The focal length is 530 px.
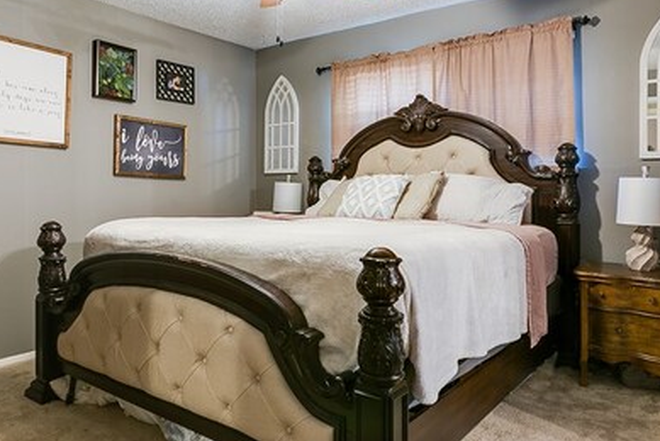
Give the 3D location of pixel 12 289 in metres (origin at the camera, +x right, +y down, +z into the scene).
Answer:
(-2.13, 0.45, 3.50)

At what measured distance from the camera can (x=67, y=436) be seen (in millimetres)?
2363

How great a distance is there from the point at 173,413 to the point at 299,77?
3.55 meters

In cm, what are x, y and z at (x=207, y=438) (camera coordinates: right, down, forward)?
(-49, 87, 216)

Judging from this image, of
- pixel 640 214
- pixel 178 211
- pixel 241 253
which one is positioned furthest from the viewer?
pixel 178 211

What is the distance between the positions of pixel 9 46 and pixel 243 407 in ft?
9.66

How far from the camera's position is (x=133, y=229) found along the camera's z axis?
2.53 m

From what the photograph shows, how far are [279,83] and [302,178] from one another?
0.98 m

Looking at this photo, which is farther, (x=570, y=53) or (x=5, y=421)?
(x=570, y=53)

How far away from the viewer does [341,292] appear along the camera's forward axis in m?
1.74

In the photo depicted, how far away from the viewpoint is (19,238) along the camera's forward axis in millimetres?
3506

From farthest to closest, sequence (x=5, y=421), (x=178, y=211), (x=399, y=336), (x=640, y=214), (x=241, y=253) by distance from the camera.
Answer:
(x=178, y=211)
(x=640, y=214)
(x=5, y=421)
(x=241, y=253)
(x=399, y=336)

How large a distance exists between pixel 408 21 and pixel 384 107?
744mm

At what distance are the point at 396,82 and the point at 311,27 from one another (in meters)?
0.97

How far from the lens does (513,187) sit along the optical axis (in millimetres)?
3466

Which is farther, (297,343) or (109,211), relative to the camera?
(109,211)

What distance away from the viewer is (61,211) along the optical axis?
3735mm

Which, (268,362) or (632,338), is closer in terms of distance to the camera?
(268,362)

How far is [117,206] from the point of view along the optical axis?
4.09m

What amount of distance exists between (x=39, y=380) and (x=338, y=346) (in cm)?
189

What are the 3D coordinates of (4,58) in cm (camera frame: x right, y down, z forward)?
(-215, -107, 332)

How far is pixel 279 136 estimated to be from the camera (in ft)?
16.8

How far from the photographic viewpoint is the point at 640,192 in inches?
118
